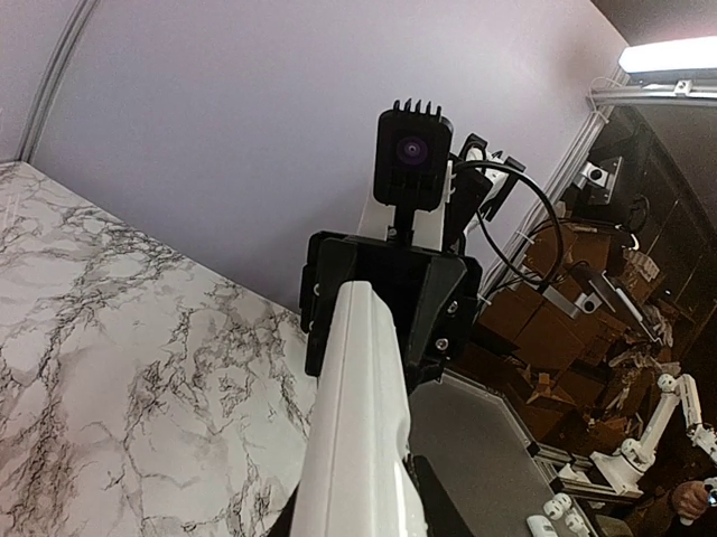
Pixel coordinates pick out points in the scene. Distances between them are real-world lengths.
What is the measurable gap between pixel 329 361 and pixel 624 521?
1.387m

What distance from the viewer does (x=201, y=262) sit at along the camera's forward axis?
2.239 ft

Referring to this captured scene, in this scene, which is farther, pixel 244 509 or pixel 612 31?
pixel 612 31

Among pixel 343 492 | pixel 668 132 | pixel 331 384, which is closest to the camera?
pixel 343 492

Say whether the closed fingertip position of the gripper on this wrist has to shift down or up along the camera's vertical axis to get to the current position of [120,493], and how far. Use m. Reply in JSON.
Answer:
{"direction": "down", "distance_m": 0.118}

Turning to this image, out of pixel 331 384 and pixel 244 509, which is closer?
pixel 331 384

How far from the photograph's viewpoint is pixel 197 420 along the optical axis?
34.6 cm

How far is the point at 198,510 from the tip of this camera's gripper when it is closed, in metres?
0.257

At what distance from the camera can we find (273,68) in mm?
587

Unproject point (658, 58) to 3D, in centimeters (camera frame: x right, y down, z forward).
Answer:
(50.7, -37.7, 44.3)

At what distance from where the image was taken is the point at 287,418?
431 millimetres

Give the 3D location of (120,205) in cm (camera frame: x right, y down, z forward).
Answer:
(-47.7, -13.8, 62.2)

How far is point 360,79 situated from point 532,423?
6.852ft

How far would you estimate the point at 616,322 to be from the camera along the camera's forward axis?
8.396 feet

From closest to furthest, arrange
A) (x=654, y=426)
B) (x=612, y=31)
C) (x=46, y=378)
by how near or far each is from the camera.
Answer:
(x=46, y=378) < (x=612, y=31) < (x=654, y=426)

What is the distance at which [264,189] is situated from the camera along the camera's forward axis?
0.656 meters

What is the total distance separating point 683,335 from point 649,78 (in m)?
3.740

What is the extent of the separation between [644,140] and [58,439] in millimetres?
1019

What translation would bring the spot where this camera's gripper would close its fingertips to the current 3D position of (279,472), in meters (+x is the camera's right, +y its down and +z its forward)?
(-0.090, 0.149, 0.254)

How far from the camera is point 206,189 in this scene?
641mm

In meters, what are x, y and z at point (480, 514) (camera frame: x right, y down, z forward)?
(0.160, 0.333, 0.443)

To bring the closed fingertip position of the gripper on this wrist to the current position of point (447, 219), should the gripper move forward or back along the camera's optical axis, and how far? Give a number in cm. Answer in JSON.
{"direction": "forward", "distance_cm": 18.1}

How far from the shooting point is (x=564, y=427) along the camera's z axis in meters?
2.416

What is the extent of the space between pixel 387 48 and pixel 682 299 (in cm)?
402.5

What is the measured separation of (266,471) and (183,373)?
0.489 feet

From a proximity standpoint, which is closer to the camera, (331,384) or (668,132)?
(331,384)

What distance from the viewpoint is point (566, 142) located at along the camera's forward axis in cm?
69.9
